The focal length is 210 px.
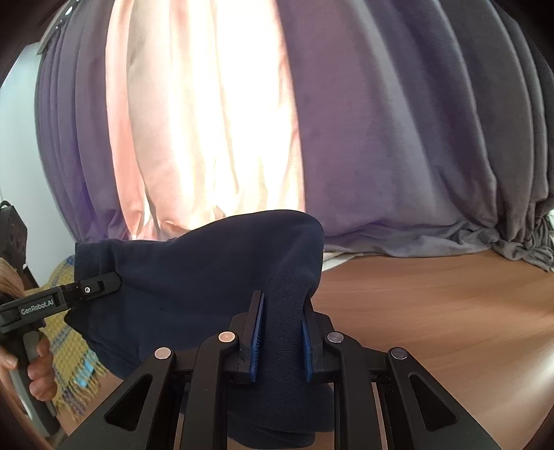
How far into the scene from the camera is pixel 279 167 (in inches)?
15.26

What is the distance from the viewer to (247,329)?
0.270 ft

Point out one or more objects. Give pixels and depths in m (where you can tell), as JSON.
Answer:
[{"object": "wooden table", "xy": [433, 312], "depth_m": 0.285}, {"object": "pants", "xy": [208, 277]}]

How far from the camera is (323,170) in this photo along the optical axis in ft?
1.28

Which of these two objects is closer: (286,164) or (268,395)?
(268,395)

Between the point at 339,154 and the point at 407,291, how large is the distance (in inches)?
11.34

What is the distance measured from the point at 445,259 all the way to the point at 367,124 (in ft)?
1.16

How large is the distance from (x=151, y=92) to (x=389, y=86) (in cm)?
38.1

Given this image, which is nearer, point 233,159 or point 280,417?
point 280,417

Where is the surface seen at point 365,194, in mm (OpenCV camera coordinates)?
(156, -78, 360)

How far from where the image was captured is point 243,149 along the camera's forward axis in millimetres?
333

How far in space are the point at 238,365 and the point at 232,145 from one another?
33.7cm

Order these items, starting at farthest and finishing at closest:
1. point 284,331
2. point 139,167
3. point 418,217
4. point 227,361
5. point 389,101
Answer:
1. point 418,217
2. point 139,167
3. point 389,101
4. point 284,331
5. point 227,361

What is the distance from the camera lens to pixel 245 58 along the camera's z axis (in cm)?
25.4

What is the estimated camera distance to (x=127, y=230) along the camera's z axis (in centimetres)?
55.2

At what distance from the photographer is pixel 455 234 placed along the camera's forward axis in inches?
15.64

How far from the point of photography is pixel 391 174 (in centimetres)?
31.7

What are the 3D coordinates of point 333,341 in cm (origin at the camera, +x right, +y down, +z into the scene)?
(2.0, 3.9, 7.1)
